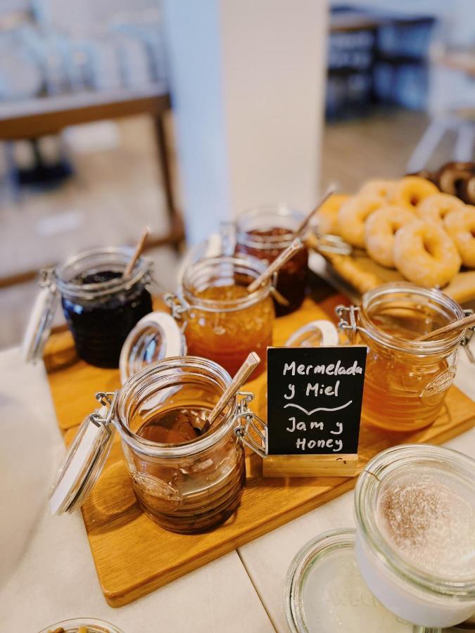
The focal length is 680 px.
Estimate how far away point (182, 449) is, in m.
0.437
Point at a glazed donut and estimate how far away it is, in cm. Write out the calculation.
Position in the image: (426, 254)
Opposite edges: (400, 228), (450, 279)
Size in the image = √((450 − 400)² + (279 − 228)²) = 71 px
Actual size ≈ 6.8 cm
Depth = focal length × actual size ÷ size in the image = 680 × 6.8 ÷ 71 = 65.1 cm
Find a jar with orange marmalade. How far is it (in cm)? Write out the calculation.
Position in the image: (226, 311)
Opposite edges: (210, 257), (254, 375)
Size in the image = √((254 − 210)² + (375 − 257)²) = 126 px
Actual size ≈ 10.8 cm
Depth = focal length × actual size ÷ size in the image = 680 × 10.8 ÷ 126 = 58.3 cm
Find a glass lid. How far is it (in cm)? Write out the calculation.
Position in the image: (82, 462)
Opposite edges: (58, 513), (113, 399)
Size in the image = √((113 − 58)² + (513 − 399)²) = 127 px
Actual size ≈ 8.7 cm
Depth = focal length × actual size ÷ size in the image = 680 × 8.7 ÷ 127 = 46.6 cm
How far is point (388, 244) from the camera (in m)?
0.666
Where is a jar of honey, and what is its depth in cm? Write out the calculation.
Position in the image: (166, 444)
Opposite edges: (58, 476), (259, 419)
Size in the image = √((259 − 58)² + (476 − 419)²) = 209 px
Actual size ≈ 14.4 cm
Depth = focal length × actual size ÷ size in the image = 680 × 14.4 ÷ 209 = 46.9 cm
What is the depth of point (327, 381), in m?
0.468
